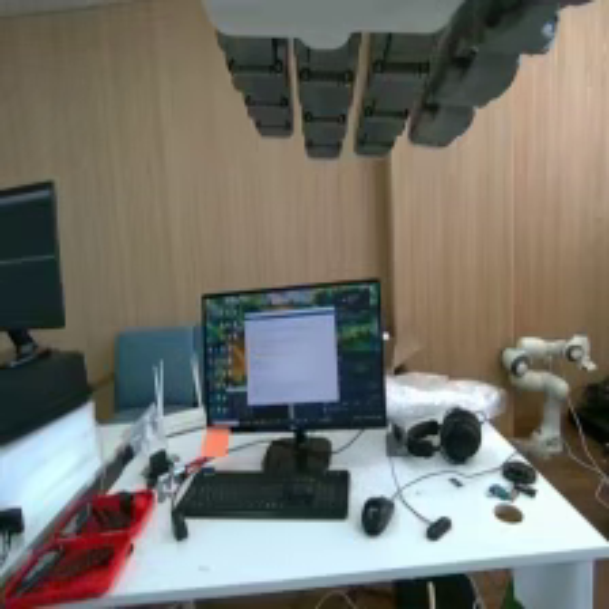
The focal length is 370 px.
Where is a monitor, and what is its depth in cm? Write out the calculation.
Location: (308, 357)
Edge pixels: (204, 380), (381, 372)
Span in pixels = sqrt((381 - 204)**2 + (380 - 372)**2) = 177 px
Real span ~ 53.8 cm
Distance = focal length * real span / span in pixels = 370 * 53.8 / 177 = 112.5 cm
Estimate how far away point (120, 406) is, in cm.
256.7
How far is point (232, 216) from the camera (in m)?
2.80
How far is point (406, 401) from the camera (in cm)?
113.3
